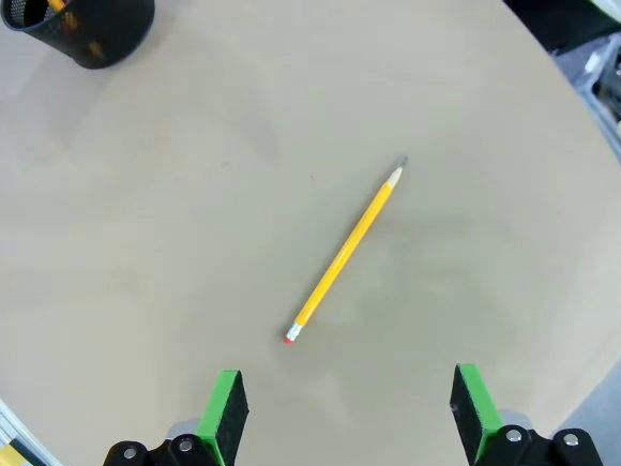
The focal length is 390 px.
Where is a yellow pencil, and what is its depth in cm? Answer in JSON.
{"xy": [381, 197], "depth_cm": 26.7}
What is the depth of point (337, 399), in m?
0.297
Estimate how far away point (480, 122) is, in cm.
27.0
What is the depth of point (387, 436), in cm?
30.8
